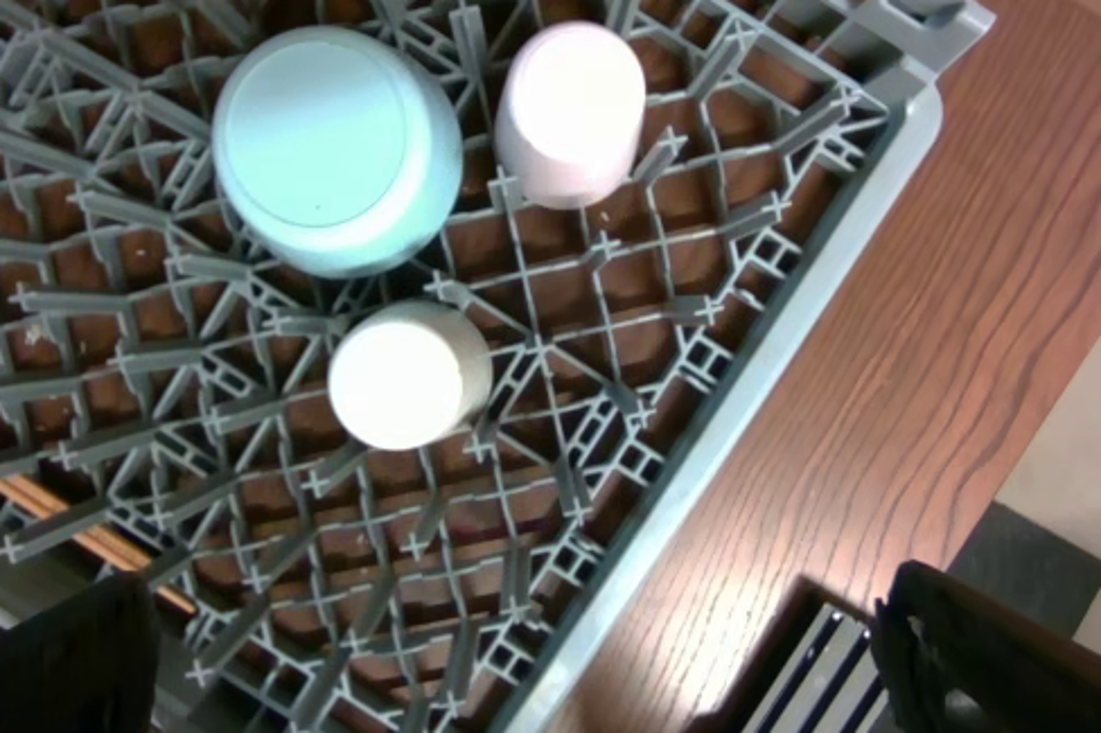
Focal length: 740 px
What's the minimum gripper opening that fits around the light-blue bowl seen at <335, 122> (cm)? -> 11.3 centimeters
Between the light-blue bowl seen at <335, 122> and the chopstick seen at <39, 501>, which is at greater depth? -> the chopstick
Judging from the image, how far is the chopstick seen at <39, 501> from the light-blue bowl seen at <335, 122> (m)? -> 0.282 meters
